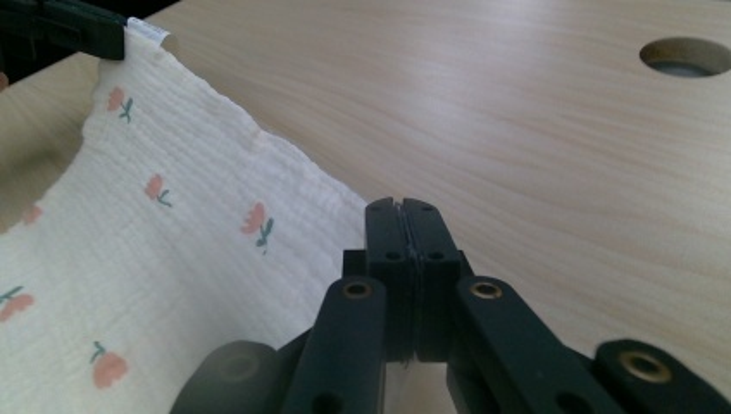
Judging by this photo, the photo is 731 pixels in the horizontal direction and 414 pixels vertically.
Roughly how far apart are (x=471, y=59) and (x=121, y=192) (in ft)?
0.849

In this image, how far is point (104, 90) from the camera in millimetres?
259

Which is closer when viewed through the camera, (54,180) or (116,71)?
(116,71)

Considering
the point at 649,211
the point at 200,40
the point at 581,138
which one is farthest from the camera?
the point at 200,40

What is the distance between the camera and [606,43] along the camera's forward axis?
0.868 feet

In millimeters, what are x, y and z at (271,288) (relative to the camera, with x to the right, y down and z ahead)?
(-42, 37, 170)

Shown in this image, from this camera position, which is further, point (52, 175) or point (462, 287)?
point (52, 175)

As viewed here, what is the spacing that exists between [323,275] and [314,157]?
0.100 meters

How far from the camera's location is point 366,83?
28.7 centimetres

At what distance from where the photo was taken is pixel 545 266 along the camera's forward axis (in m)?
0.165

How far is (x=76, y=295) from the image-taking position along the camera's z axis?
0.638 feet

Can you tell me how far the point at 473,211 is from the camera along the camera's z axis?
7.55 inches

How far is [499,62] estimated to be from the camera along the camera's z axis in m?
0.273

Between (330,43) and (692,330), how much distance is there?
0.320m

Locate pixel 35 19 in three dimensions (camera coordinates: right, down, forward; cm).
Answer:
(-19.6, -11.1, 22.2)

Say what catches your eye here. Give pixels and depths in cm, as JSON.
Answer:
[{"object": "cloth", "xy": [173, 233], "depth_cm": 20.2}]

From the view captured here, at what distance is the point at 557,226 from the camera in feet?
0.581

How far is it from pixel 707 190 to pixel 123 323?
0.931ft
